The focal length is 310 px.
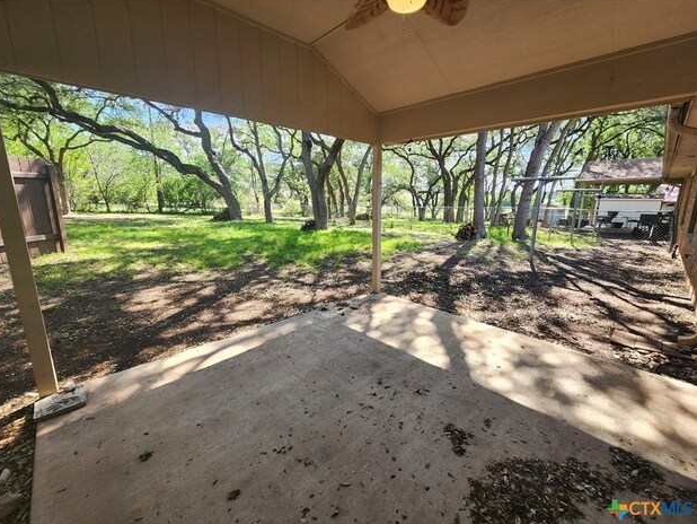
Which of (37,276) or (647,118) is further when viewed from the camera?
(647,118)

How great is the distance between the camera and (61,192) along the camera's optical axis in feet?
59.5

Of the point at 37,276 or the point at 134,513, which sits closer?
the point at 134,513

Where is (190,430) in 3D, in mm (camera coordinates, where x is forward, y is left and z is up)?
(1930, 995, -1061)

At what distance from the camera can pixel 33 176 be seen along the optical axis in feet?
20.4

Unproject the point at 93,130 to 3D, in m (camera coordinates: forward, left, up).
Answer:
(11.54, 9.57, 4.93)

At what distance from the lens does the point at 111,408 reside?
2.15 metres

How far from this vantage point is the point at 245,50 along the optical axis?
2.57 m

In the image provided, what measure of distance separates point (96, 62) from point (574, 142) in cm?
2419

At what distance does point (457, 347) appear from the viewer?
3.00 meters

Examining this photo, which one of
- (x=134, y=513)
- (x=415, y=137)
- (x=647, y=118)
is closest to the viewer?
(x=134, y=513)

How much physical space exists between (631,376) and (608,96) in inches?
86.6

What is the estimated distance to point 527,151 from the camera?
26379 millimetres

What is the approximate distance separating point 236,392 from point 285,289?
2905 millimetres

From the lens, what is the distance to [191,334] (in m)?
3.53

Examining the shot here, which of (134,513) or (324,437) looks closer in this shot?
(134,513)

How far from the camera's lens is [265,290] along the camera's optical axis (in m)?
5.12

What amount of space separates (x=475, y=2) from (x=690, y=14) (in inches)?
49.4

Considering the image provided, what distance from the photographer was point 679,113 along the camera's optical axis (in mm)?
2824

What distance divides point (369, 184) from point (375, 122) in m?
28.7

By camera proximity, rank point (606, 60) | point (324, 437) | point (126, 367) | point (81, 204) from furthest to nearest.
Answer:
point (81, 204)
point (126, 367)
point (606, 60)
point (324, 437)

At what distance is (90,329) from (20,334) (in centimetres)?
64

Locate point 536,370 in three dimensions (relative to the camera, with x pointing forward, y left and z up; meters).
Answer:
(2.58, -1.59, -0.92)
